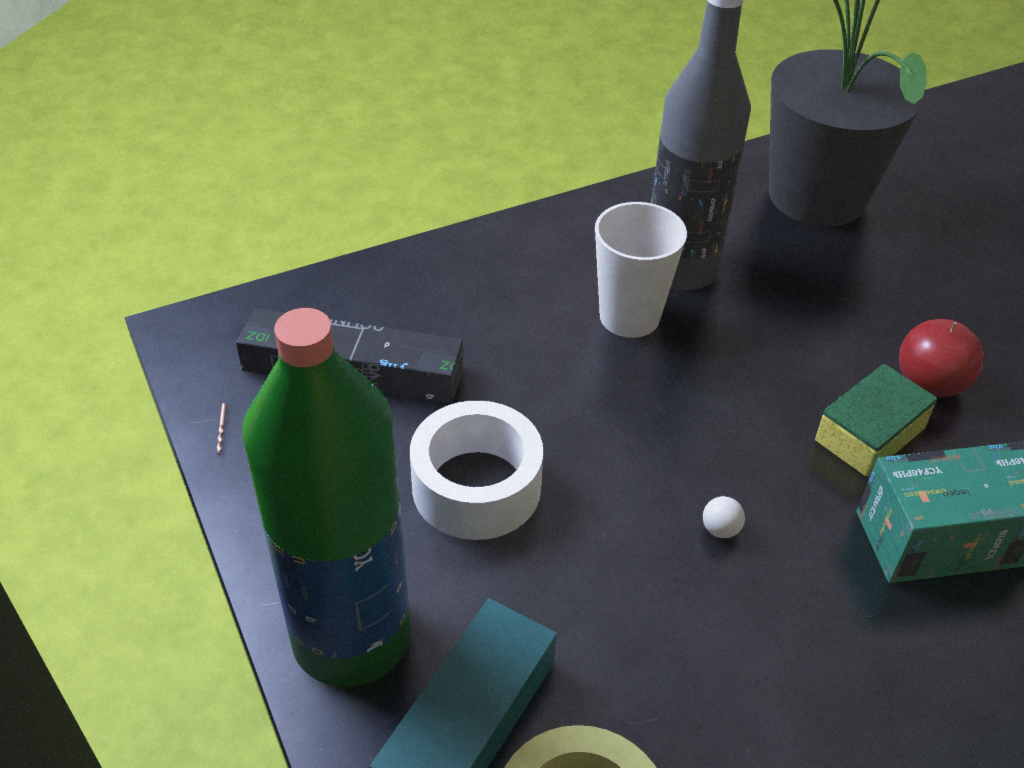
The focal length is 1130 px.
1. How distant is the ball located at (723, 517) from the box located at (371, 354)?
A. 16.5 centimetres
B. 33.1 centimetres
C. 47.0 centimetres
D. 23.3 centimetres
B
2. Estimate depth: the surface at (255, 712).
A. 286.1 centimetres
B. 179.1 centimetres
B
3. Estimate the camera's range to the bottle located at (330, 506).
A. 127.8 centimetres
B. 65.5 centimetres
B
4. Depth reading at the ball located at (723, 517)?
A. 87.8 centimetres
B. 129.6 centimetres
A
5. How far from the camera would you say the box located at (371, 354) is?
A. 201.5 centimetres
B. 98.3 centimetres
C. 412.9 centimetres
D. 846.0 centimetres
B
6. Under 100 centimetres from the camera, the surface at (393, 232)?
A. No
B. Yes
A
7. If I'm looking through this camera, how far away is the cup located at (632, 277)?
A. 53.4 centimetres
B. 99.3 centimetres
B
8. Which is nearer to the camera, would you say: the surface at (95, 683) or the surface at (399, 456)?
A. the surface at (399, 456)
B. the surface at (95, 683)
A
